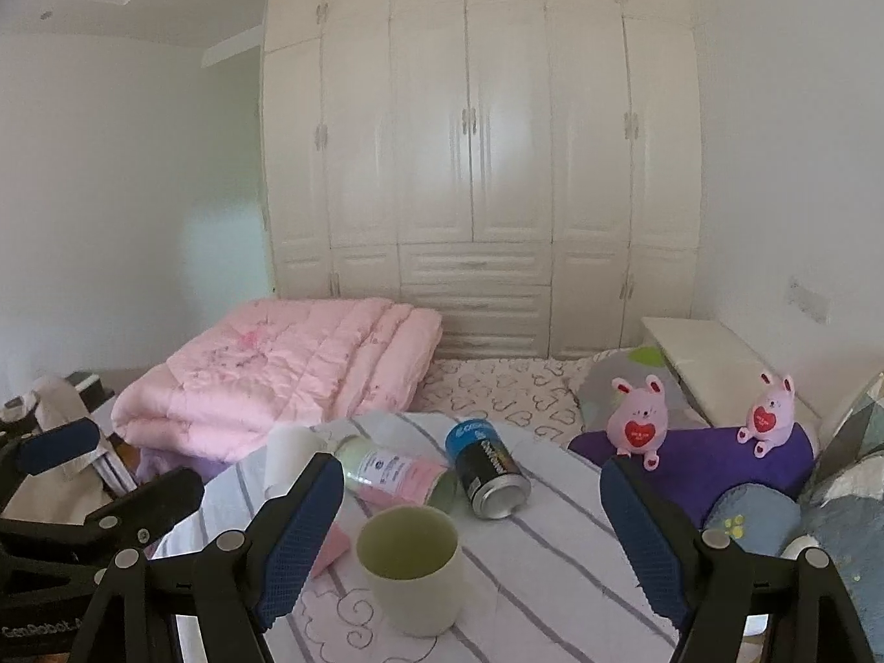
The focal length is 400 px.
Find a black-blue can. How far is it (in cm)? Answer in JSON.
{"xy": [496, 486], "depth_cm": 37.7}
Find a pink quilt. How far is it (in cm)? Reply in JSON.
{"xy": [309, 363], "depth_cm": 114.1}
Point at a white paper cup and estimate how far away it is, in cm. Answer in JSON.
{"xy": [410, 556], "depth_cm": 29.4}
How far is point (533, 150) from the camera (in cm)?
171.9
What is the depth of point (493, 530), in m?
0.39
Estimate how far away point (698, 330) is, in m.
1.50
